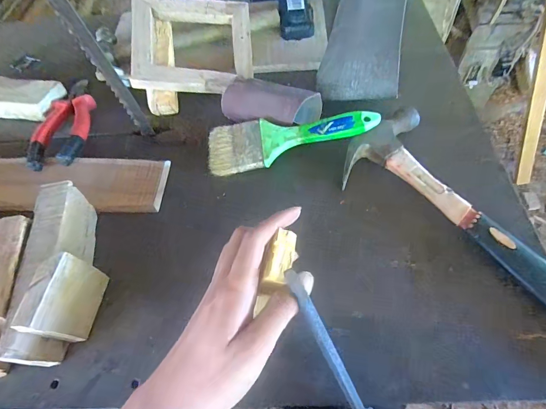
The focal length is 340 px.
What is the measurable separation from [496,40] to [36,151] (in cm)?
138.8

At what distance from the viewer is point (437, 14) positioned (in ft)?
3.481

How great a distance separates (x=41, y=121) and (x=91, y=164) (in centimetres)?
11.6

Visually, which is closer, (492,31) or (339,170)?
(339,170)

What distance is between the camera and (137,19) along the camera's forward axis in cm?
46.6

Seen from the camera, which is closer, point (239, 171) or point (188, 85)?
point (239, 171)

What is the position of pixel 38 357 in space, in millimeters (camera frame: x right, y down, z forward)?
(-190, 125, 266)

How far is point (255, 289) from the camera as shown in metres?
0.236

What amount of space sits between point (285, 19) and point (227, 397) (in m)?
0.522

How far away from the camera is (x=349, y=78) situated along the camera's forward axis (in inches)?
16.70

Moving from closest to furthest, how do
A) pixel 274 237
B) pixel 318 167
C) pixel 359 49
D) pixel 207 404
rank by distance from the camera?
1. pixel 207 404
2. pixel 274 237
3. pixel 318 167
4. pixel 359 49

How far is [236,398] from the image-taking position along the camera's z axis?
0.701 feet

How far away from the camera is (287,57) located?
0.516 meters

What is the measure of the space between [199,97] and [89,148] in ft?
0.506

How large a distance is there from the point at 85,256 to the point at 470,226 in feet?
1.233

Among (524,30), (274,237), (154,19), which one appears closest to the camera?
(274,237)

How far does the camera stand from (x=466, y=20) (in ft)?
4.030

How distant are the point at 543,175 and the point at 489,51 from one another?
537mm

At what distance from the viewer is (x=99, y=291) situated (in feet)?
1.045

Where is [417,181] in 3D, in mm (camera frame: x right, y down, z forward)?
(150, -23, 354)

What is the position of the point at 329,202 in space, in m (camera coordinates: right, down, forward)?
(0.064, -0.001, 0.379)

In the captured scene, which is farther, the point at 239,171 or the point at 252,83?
the point at 252,83

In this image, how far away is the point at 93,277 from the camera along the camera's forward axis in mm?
312
